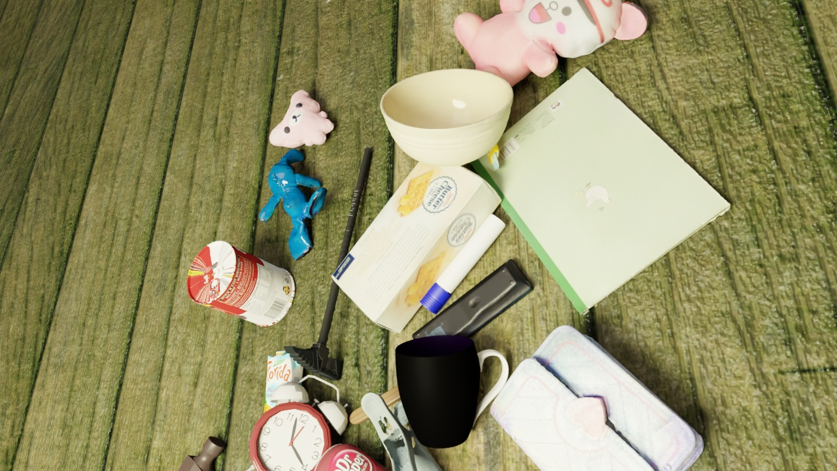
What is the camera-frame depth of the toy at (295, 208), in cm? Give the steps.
Edge pixels: (291, 149), (296, 259)
Real size parallel to the image plane: about 16.0 cm
Size in pixels = sqrt((296 - 291)^2 + (259 - 149)^2) = 110 px
Focal length: about 600 px
Depth = focal length * real size / size in pixels = 600 * 16.0 / 110 = 87.3 cm
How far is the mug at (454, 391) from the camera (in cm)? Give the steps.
Edge pixels: (396, 375), (508, 375)
Real size parallel to the image plane: about 11.7 cm
Size in pixels = 508 - 396 = 112 px
Depth = focal length * real size / size in pixels = 600 * 11.7 / 112 = 62.7 cm
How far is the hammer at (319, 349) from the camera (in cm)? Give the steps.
Edge pixels: (368, 146), (335, 381)
Real size parallel to the image plane: about 30.9 cm
Size in pixels = sqrt((368 - 335)^2 + (381 - 146)^2) = 237 px
Depth = focal length * real size / size in pixels = 600 * 30.9 / 237 = 78.2 cm
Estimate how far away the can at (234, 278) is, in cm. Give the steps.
Edge pixels: (192, 262), (290, 308)
Real size parallel to the image plane: about 14.6 cm
Size in pixels = sqrt((290 - 192)^2 + (308 - 262)^2) = 108 px
Depth = focal length * real size / size in pixels = 600 * 14.6 / 108 = 81.1 cm
